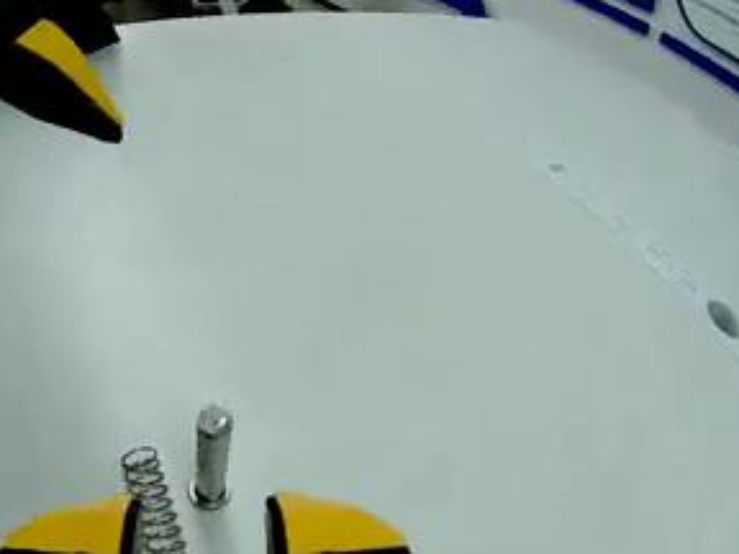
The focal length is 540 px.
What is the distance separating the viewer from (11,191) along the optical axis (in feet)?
1.012

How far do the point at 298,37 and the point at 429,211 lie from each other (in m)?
0.397

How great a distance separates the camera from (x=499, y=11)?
2452mm

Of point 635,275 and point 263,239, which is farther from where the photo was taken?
point 635,275

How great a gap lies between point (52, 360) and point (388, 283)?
19.0 centimetres

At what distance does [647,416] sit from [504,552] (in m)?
0.134

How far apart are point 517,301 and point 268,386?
0.554 ft

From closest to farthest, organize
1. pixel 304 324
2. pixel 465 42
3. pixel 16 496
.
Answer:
1. pixel 16 496
2. pixel 304 324
3. pixel 465 42

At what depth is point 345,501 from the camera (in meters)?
0.212

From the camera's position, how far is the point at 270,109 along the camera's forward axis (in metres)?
0.468

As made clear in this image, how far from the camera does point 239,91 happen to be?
1.599ft

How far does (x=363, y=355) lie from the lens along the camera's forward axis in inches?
10.79

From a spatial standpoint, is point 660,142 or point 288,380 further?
point 660,142

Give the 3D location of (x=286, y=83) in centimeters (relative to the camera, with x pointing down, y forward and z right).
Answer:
(-19.5, 51.9, -7.8)

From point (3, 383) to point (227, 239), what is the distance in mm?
157

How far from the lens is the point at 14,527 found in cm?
15.9

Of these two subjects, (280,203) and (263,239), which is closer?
(263,239)

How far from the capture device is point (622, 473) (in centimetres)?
25.1

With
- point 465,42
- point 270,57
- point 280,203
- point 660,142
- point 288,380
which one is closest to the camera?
point 288,380

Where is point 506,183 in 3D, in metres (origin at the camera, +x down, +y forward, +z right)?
(-0.076, 0.449, 0.120)

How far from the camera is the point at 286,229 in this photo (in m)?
0.337

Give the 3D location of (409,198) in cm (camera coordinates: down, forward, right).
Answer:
(-5.6, 39.6, 3.0)

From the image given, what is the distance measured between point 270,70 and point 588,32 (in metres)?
2.070
